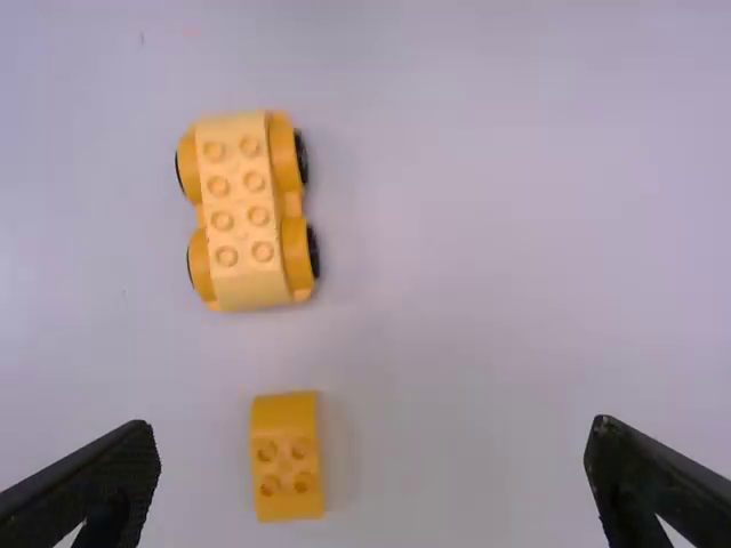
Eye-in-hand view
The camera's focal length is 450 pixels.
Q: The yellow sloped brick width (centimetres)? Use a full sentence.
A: A grasp on the yellow sloped brick requires a jaw opening of about 3 cm.
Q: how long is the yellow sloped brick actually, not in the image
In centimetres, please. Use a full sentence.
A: Physically, the yellow sloped brick is about 6 cm in length.
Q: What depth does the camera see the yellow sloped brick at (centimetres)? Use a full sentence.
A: The camera sees the yellow sloped brick at a depth of 21 cm.
